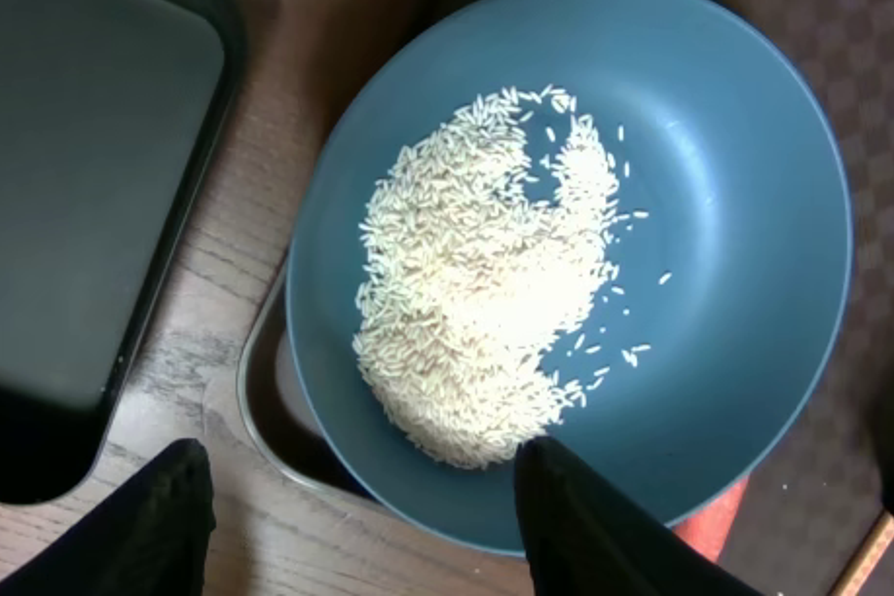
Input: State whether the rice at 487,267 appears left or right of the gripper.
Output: right
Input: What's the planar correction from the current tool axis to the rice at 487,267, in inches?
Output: 1.9 inches to the right and 1.8 inches down
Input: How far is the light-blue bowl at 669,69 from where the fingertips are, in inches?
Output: 7.8 inches
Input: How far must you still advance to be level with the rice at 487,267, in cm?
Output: 14.9 centimeters
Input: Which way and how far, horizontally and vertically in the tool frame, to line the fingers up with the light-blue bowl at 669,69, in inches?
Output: 4.3 inches to the right and 1.2 inches up
